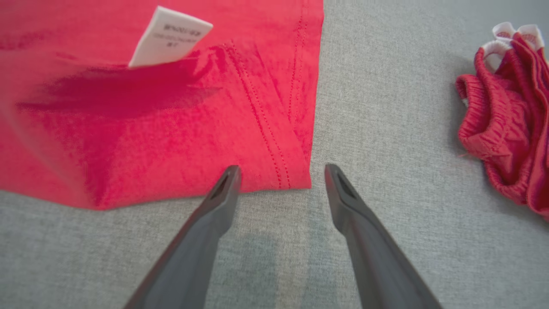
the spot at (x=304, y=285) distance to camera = 5 inches
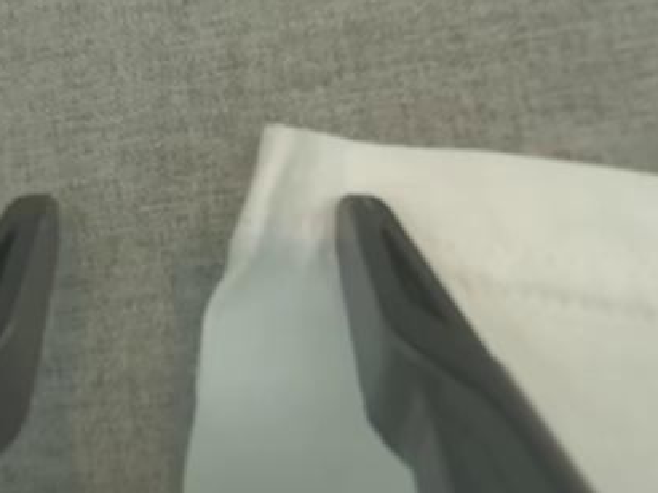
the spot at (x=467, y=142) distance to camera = 4 inches
